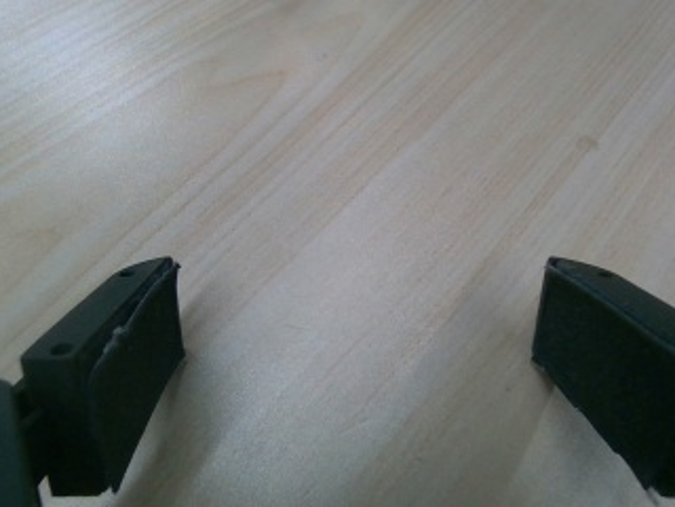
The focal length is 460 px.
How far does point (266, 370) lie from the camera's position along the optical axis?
0.103 meters

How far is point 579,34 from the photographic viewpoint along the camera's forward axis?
162 millimetres

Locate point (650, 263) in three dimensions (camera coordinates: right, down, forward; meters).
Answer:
(0.079, 0.002, 0.120)

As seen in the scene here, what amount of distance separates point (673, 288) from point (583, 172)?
1.50 inches

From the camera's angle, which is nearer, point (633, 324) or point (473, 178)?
point (633, 324)

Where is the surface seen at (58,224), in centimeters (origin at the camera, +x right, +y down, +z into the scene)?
(-7.5, -0.8, 11.7)

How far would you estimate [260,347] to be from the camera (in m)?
0.105

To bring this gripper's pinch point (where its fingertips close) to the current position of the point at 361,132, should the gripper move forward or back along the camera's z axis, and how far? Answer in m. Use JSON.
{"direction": "forward", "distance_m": 0.023}

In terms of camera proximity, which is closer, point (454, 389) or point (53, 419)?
point (53, 419)

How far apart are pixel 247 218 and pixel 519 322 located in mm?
73

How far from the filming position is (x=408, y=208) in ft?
0.410

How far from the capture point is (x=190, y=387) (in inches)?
3.96

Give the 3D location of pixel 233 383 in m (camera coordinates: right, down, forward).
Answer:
(-0.024, 0.029, 0.101)

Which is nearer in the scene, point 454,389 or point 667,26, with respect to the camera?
point 454,389

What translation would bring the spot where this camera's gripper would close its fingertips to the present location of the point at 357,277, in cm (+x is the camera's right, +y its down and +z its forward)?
(0.2, -0.1, 0.1)

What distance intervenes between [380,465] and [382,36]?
134 millimetres

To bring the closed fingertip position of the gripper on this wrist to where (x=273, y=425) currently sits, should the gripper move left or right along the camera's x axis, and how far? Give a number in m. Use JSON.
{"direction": "left", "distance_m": 0.017}

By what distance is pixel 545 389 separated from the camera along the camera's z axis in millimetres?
105

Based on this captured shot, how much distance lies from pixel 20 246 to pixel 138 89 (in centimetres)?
6.0

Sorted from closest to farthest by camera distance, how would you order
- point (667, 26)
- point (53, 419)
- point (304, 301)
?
point (53, 419)
point (304, 301)
point (667, 26)

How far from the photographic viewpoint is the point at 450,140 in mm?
137

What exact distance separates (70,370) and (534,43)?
168mm

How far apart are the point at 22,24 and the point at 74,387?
0.158 m

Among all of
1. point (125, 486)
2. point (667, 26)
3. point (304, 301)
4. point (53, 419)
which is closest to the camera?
point (53, 419)

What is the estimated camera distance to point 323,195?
126 mm

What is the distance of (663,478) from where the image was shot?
6.6cm

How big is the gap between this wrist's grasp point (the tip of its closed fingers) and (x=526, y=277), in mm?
43
